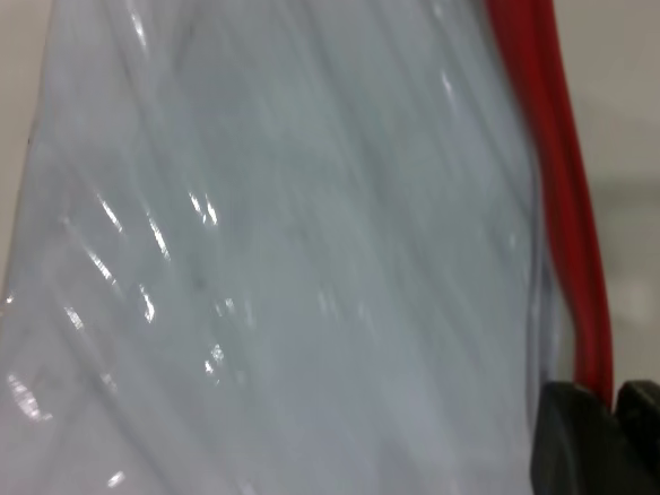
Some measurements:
Input: Let me know the depth of the bag at pixel [289, 255]. No need to be exact. Write numbers in words.
Output: two hundred thirty millimetres
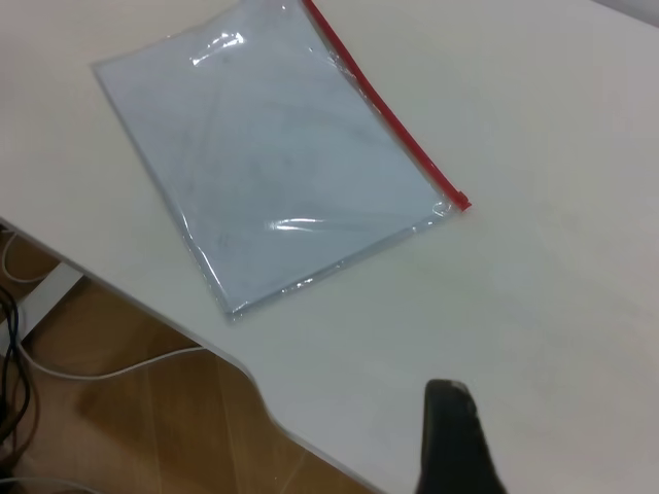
Input: Let me know the depth of the bag at pixel [278, 166]. No need to be exact. Write numbers in words.
Output: five hundred seventy-four millimetres
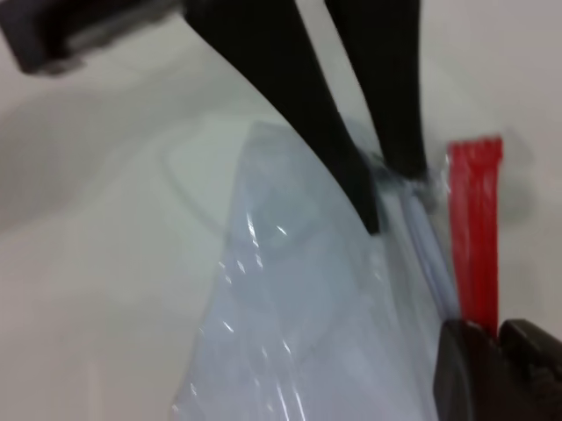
Input: Let me know the depth of the point at [44, 260]. No need to be exact. Write numbers in words.
Output: three hundred sixty-two millimetres
